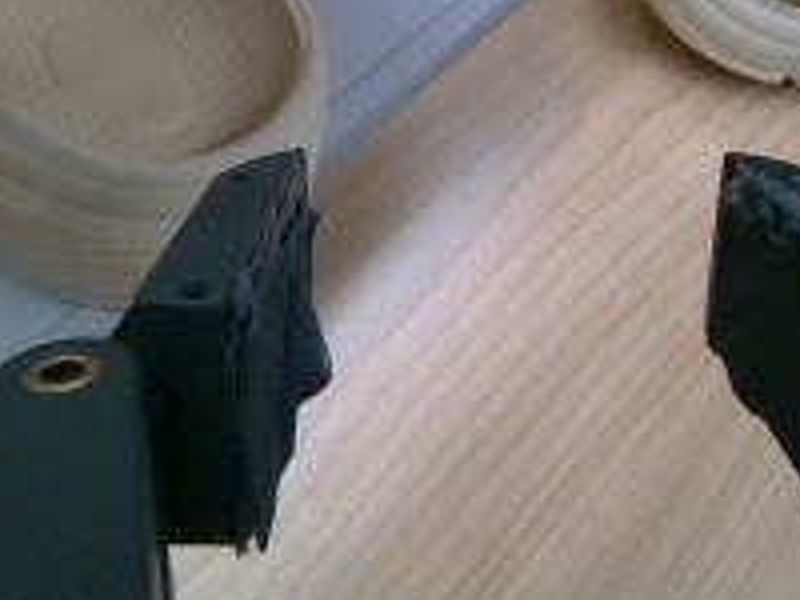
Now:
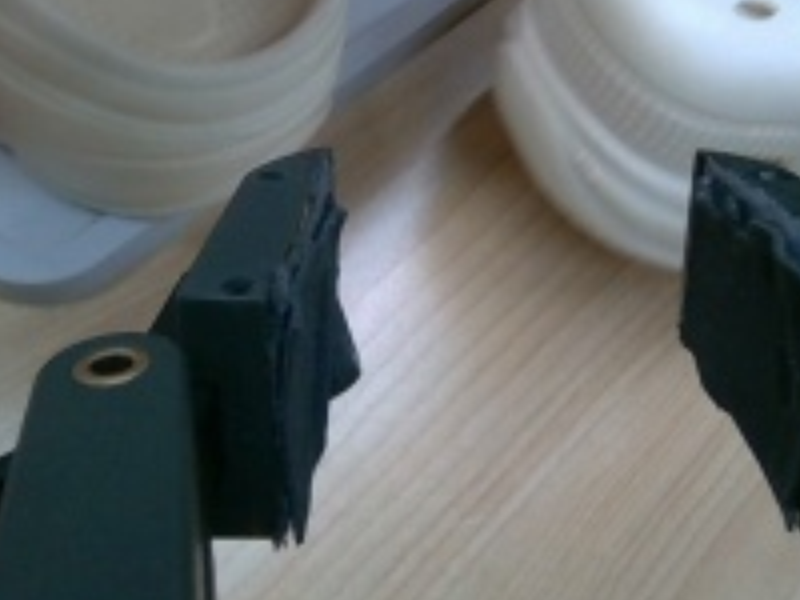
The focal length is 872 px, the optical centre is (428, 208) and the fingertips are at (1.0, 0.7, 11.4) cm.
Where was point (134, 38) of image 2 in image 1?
[105, 123]
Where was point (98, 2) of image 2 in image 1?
[66, 84]
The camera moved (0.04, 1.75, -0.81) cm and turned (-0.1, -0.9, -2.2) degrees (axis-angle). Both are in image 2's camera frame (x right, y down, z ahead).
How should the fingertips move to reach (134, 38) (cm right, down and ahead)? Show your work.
Same point in image 1: (105, 123)
Lens distortion: small
Corrected for the turn = (105, 123) rotated by (0.1, 0.9, 2.2) degrees = (124, 110)
Shift in y = 110 - 38 = 72 px
Pixels from centre = 110 - 208 = -98 px
Depth = (focal length · move down - pixels from centre · move ahead) / shift = (872 · 1.75 - (-98) · (-0.81)) / 72 = (1526 - 79.38) / 72 = 1446.62 / 72 = 20.1 cm
Right of the camera = (x - centre x) · depth / focal length = (134 - 428) · 20.1 / 872 = -6.8 cm
Down from the camera = (y - centre y) · depth / focal length = (38 - 208) · 20.1 / 872 = -3.9 cm
Offset = (right, down, depth) - fingertips = (-6.8, -3.9, 20.1) - (1.0, 0.7, 11.4) = (-7.8, -4.6, 8.7) cm
Would the fingertips close on that exact spot? no
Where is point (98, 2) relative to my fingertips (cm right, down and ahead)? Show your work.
Same point in image 1: (66, 84)
Lens distortion: small
Corrected for the turn = (66, 84) rotated by (0.1, 0.9, 2.2) degrees = (87, 70)
Shift in y = 70 - 2 = 68 px
Pixels from centre = 70 - 208 = -138 px
Depth = (focal length · move down - pixels from centre · move ahead) / shift = (872 · 1.75 - (-138) · (-0.81)) / 68 = (1526 - 111.78) / 68 = 1414.22 / 68 = 20.8 cm
Right of the camera = (x - centre x) · depth / focal length = (98 - 428) · 20.8 / 872 = -7.9 cm
Down from the camera = (y - centre y) · depth / focal length = (2 - 208) · 20.8 / 872 = -4.9 cm
Offset = (right, down, depth) - fingertips = (-7.9, -4.9, 20.8) - (1.0, 0.7, 11.4) = (-8.9, -5.6, 9.4) cm
Would the fingertips close on that exact spot? no
